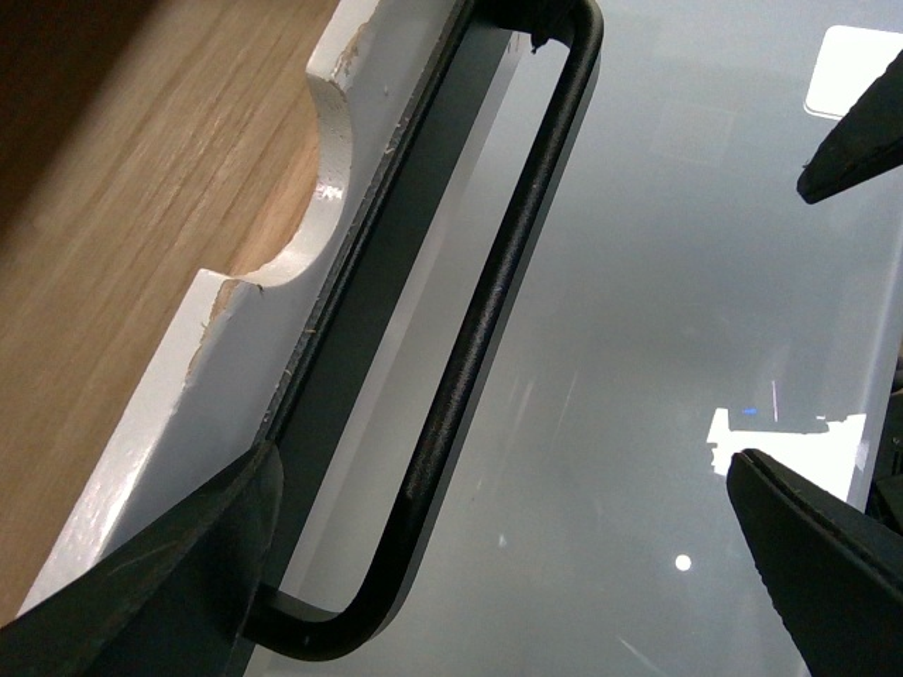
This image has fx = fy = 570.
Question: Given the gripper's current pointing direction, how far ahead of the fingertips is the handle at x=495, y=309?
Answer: about 2.7 centimetres

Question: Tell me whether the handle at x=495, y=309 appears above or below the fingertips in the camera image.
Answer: above

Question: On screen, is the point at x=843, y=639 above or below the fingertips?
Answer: below

